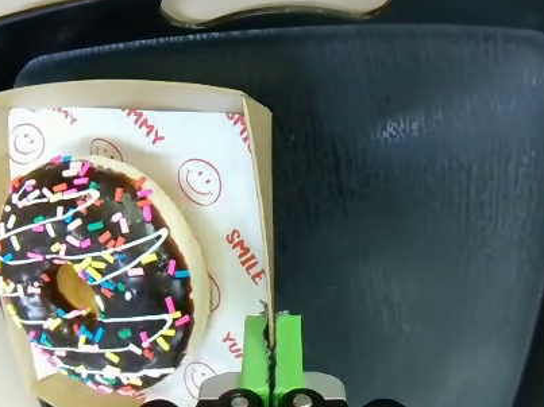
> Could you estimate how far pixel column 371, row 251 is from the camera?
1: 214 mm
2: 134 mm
1
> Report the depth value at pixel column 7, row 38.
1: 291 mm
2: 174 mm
2
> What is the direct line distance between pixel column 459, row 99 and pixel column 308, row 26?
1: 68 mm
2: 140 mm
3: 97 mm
1
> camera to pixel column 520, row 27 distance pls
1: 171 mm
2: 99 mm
1
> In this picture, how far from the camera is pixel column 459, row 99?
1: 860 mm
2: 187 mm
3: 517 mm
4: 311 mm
2
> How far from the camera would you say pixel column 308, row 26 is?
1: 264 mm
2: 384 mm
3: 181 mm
3
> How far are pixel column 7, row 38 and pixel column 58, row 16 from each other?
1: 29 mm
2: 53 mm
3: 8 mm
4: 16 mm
1
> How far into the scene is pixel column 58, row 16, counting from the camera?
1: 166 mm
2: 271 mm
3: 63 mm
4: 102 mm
1
